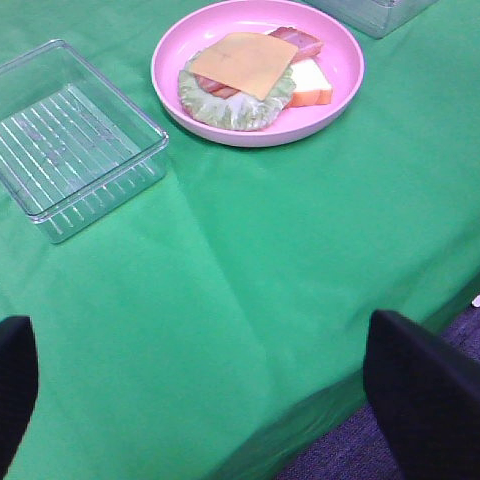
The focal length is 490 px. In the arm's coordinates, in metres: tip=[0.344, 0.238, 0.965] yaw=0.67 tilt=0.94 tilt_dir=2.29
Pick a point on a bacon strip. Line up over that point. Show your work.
Bacon strip: at (308, 44)
Where the gripper would land: (215, 467)
Offset right in the image ≈ 0.102 m
Offset up in the image ≈ 0.383 m
Image right, in the arm's axes = (cos(yaw), sin(yaw)) = (cos(0.67), sin(0.67)) = (0.784, 0.621)
Image up, in the arm's axes = (-sin(yaw), cos(yaw)) = (-0.621, 0.784)
Move = offset right · image right + offset up · image up = 0.102 · (0.784, 0.621) + 0.383 · (-0.621, 0.784) = (-0.158, 0.364) m
New position = tip + move = (0.344, 0.238) + (-0.158, 0.364) = (0.186, 0.602) m
Distance to move = √((-0.158)² + 0.364²) = 0.397 m
Lined up before moving (within 0.02 m)? 0.397 ≥ 0.02, so no
